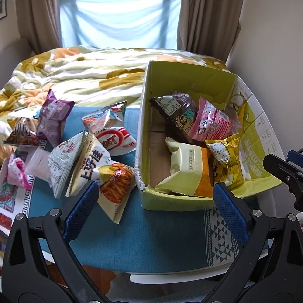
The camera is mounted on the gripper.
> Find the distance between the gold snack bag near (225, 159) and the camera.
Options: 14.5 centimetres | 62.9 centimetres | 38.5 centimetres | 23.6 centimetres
23.6 centimetres
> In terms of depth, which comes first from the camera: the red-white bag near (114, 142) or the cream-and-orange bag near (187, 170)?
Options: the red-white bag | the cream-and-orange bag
the cream-and-orange bag
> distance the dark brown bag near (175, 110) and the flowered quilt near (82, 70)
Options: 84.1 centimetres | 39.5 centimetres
84.1 centimetres
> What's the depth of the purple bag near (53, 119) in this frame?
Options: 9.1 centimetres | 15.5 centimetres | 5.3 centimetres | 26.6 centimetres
26.6 centimetres
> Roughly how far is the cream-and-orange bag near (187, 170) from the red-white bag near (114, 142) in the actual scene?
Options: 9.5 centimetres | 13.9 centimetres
13.9 centimetres
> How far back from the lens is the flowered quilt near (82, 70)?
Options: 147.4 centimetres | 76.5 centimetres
76.5 centimetres
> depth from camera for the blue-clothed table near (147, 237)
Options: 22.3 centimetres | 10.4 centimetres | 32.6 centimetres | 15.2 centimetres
22.3 centimetres
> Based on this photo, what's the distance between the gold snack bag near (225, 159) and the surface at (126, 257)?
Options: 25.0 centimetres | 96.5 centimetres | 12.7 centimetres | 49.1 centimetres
25.0 centimetres
